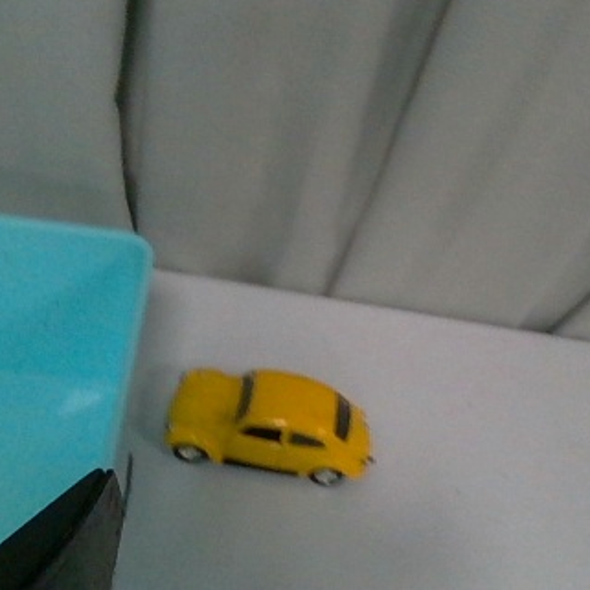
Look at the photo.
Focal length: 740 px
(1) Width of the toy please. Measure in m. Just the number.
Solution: 0.049
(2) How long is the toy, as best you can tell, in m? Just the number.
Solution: 0.102
